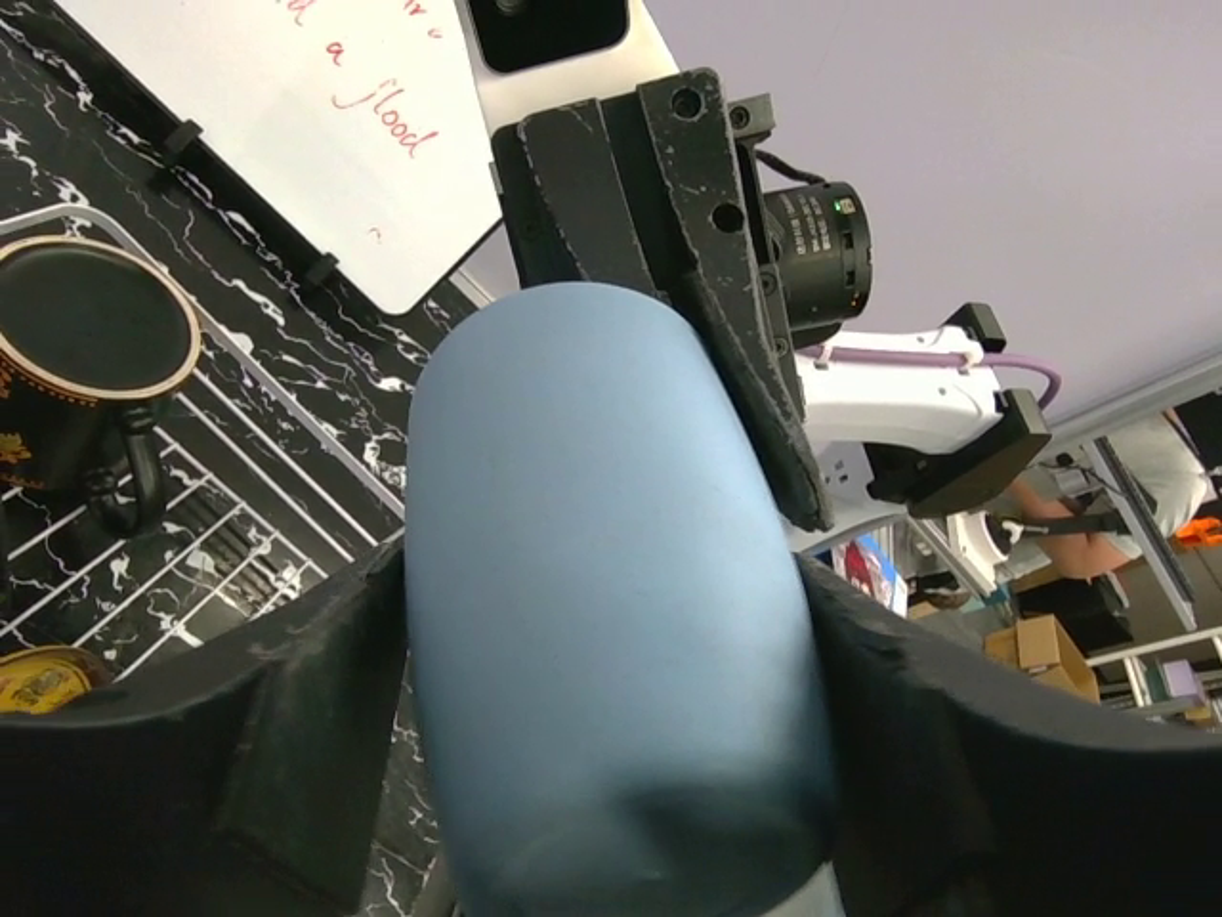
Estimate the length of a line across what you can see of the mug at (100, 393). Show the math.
Physical size ≈ 16.7 cm
Endpoints: (100, 243), (100, 522)
Apparent size = 522 − 243 = 279 px
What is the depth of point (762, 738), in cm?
9.2
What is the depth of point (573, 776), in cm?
8.8
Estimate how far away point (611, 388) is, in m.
0.125
